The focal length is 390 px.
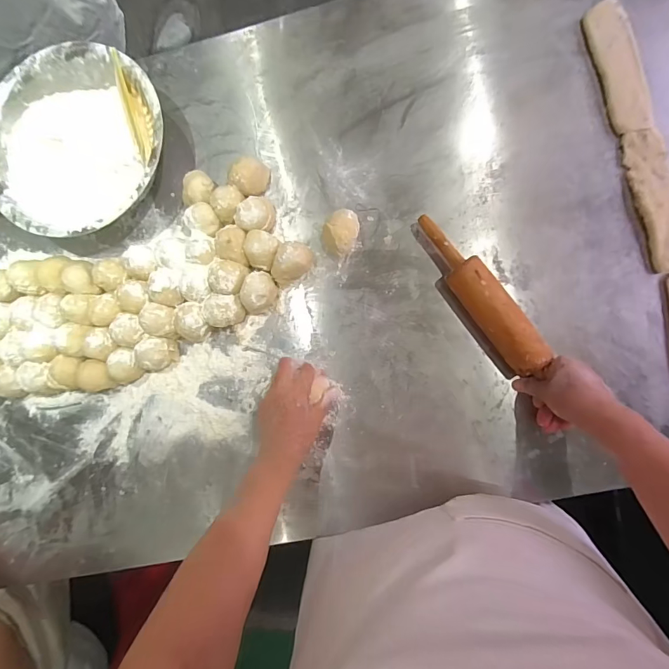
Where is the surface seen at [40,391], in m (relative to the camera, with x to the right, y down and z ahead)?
(-0.455, 0.089, 0.603)

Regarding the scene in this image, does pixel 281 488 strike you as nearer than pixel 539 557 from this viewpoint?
No

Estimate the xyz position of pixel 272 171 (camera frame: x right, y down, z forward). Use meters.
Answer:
(-0.096, -0.253, 0.605)

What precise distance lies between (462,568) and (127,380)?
50.8 cm

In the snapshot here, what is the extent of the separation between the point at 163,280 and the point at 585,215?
0.609m

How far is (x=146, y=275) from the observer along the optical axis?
0.582m

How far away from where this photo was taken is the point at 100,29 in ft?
3.378

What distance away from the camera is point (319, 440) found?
569 millimetres

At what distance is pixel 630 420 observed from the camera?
1.279 feet

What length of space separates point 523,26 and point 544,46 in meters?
0.043

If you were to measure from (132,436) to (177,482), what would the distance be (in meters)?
0.102

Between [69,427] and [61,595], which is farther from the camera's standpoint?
[61,595]

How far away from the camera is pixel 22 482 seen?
62.9 cm

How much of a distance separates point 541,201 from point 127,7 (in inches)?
71.24

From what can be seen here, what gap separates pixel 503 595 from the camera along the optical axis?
0.925 ft

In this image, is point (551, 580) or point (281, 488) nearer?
point (551, 580)

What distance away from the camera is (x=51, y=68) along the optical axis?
0.582 meters

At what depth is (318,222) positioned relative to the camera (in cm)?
59.3

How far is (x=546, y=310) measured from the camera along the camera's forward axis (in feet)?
1.811

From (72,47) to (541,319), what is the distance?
0.785 metres

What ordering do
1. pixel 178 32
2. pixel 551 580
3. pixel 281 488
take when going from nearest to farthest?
pixel 551 580 → pixel 281 488 → pixel 178 32

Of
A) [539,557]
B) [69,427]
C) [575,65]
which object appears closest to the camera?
[539,557]

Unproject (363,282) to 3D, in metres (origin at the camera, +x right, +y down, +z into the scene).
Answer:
(0.043, -0.077, 0.578)
